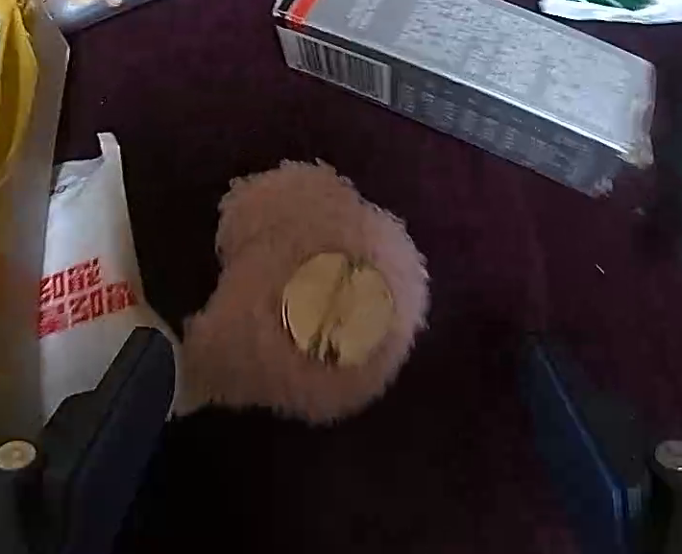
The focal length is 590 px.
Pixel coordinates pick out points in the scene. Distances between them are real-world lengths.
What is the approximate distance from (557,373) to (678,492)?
34 millimetres

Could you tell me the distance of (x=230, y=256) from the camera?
12.3 centimetres

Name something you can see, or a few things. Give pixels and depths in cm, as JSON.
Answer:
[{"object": "pink fluffy puff", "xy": [315, 288], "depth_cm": 11.8}, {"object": "yellow box", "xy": [4, 70], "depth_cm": 10.8}, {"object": "gray carton", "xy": [464, 70], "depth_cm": 12.3}]

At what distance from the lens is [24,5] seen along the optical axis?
116mm

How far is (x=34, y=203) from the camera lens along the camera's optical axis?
129 mm

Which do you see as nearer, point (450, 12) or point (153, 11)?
point (450, 12)

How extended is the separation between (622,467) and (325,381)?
6.0 centimetres

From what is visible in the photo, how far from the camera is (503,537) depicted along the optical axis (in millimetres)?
134

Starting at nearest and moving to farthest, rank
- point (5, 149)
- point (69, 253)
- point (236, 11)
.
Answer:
point (5, 149) < point (69, 253) < point (236, 11)

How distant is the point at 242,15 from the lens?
0.509 feet

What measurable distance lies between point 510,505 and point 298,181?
93 mm

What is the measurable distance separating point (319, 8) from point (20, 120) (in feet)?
0.247

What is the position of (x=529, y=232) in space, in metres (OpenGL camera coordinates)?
(0.049, 0.011, -0.148)

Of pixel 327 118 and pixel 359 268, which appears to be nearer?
pixel 359 268

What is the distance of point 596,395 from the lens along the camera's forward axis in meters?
0.092

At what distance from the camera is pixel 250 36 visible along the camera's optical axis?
0.506ft

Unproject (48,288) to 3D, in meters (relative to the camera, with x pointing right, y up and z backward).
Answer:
(-0.072, -0.005, -0.133)

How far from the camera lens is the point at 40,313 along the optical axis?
0.433 ft
